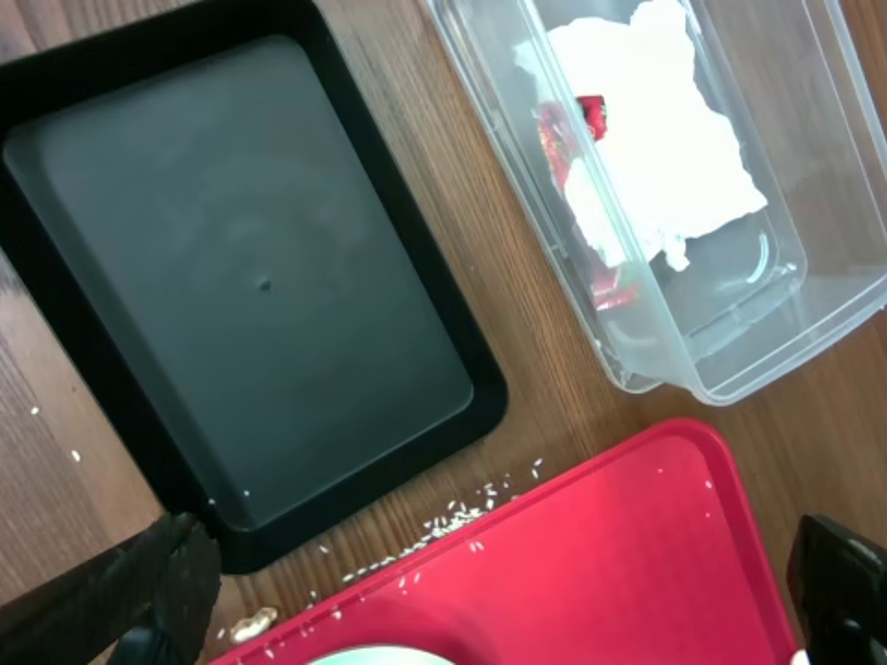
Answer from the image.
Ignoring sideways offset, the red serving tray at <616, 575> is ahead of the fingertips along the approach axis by 23.0 cm.
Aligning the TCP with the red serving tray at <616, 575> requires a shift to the right.
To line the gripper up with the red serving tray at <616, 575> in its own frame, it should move 7.9 cm to the right and 26.3 cm down.
